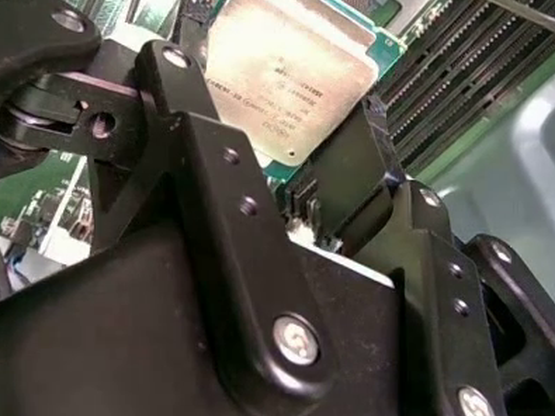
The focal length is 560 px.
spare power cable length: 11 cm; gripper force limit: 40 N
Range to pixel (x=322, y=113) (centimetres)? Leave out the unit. 15.2
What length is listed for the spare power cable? 11 cm
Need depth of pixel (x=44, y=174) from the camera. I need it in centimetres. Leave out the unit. 20.8
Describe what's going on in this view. A black gripper with bolted finger links fills the lower part of the frame. Beyond it, near the top, is a processor with a metal lid and green edges, close to the fingertips. Green circuit board and a row of long dark slots are visible around it.
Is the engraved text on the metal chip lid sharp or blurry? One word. Blurry
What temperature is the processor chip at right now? I can't tell its temperature from a photo.
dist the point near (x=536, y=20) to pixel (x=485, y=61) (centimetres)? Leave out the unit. 5.9
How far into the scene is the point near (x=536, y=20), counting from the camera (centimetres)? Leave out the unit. 12.1
